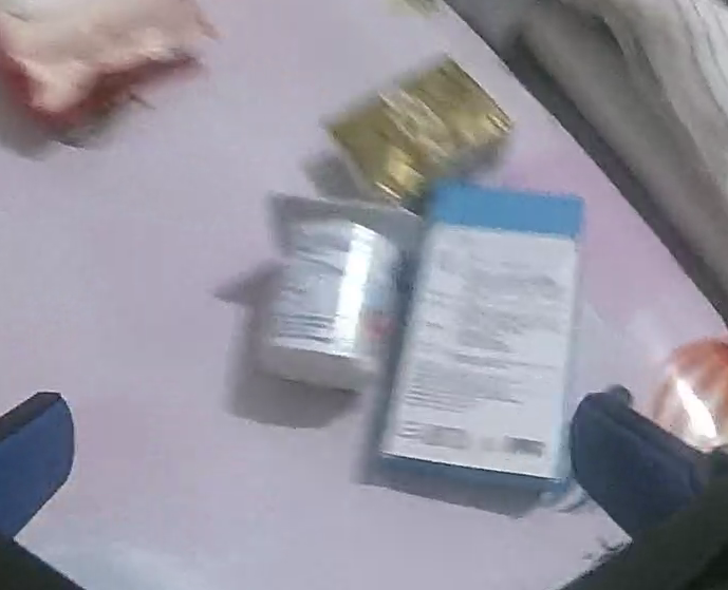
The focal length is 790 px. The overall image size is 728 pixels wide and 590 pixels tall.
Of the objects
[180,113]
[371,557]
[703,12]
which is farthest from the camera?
[180,113]

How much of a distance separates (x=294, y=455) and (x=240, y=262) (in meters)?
0.10

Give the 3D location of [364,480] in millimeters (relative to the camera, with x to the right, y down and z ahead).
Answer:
(0, 75, 310)

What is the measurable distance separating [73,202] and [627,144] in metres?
0.28

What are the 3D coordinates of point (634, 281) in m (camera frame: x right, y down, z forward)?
(0.127, -0.005, 0.353)

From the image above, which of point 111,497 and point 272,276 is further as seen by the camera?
point 272,276

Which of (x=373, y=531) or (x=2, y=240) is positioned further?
(x=2, y=240)

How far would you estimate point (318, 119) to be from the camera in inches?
15.54

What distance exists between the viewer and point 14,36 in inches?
14.17

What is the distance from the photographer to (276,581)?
0.29 metres

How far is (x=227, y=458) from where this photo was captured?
12.34 inches

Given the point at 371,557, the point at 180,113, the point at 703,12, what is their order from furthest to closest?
the point at 180,113 → the point at 703,12 → the point at 371,557

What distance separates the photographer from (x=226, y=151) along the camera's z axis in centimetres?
38.6

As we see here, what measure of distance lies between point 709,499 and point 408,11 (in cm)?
39.2

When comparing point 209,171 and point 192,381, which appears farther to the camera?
point 209,171

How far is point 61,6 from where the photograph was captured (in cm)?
36.9

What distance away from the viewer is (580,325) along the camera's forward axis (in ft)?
1.12

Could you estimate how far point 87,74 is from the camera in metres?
0.37

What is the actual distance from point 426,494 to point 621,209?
17.0cm

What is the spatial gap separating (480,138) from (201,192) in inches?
5.35

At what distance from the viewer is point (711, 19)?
0.34m

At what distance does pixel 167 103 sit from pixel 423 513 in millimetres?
247

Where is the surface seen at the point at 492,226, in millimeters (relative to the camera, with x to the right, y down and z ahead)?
(56, -29, 339)
